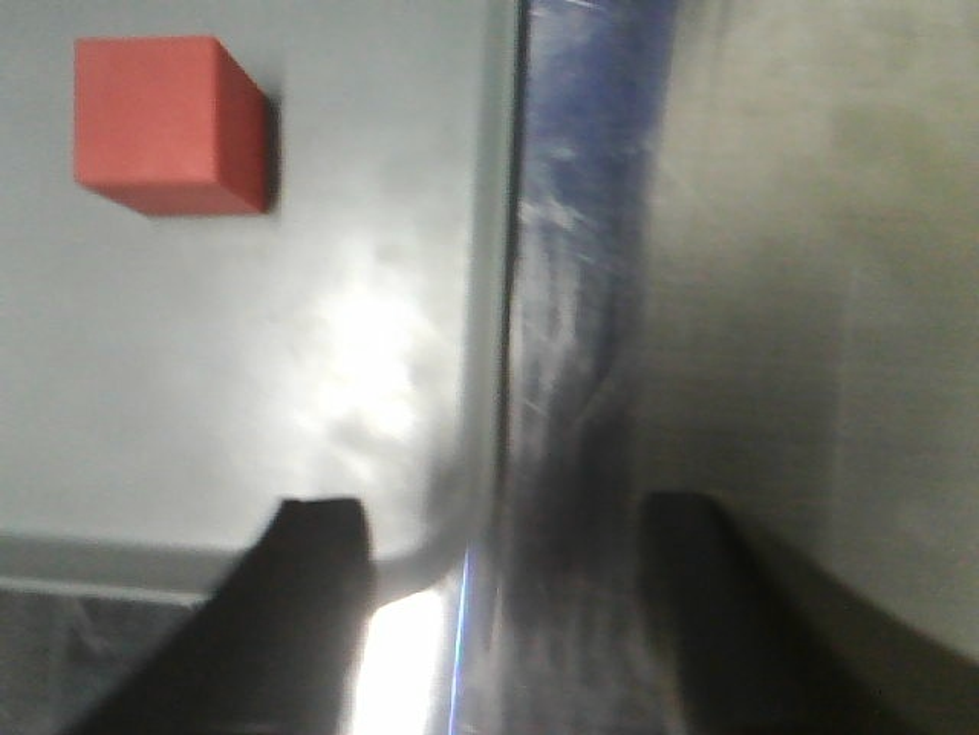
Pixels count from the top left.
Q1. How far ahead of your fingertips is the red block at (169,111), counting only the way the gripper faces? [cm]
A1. 9.7

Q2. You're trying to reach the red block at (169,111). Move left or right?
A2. left

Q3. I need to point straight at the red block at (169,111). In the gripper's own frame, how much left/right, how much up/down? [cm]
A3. left: 7.9, up: 5.7

